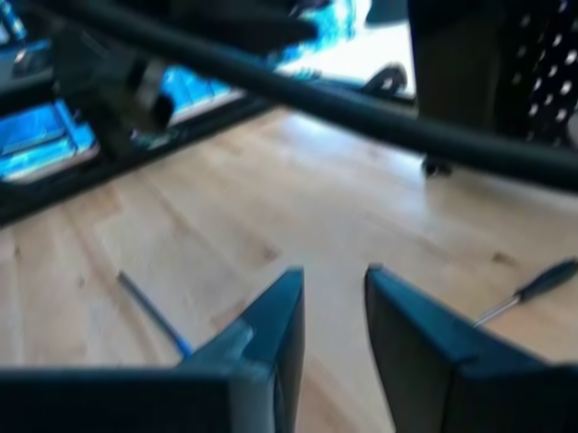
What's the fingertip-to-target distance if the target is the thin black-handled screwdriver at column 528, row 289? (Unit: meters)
About 0.218 metres.
